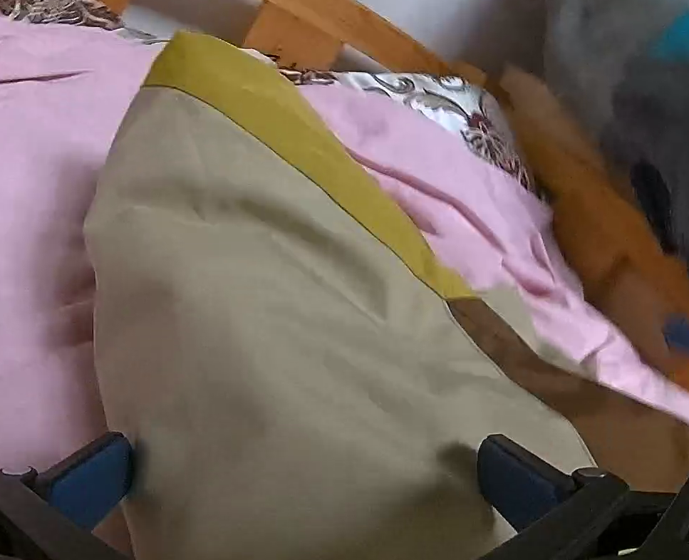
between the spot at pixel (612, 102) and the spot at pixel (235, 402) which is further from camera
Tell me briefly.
The spot at pixel (612, 102) sits farther back.
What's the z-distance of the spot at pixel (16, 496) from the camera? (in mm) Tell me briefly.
That's 73 mm.
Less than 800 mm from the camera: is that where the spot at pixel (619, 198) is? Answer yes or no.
yes
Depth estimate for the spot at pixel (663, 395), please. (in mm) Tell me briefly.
Close to 418 mm.
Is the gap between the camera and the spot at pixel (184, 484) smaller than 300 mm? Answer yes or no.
yes
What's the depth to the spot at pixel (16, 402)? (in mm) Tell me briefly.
Approximately 153 mm.
